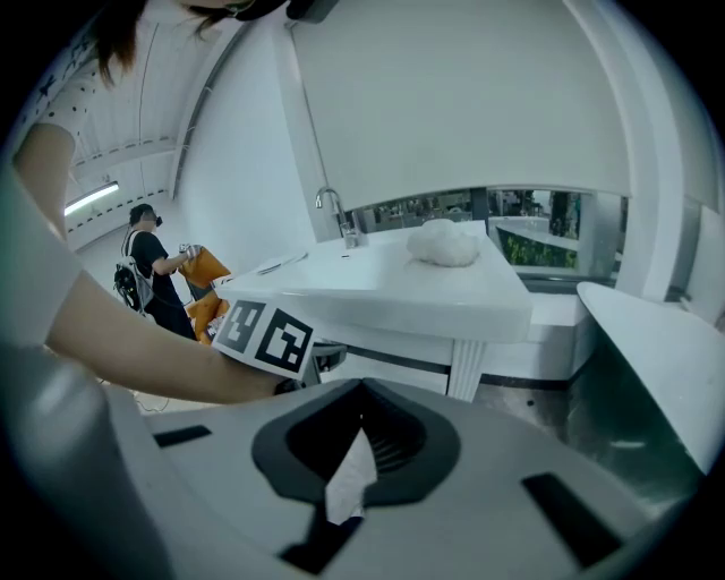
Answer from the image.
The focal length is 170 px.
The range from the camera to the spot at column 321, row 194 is 21.1 in.
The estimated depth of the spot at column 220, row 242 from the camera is 61.4 in.
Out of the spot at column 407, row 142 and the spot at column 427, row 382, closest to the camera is the spot at column 427, row 382.
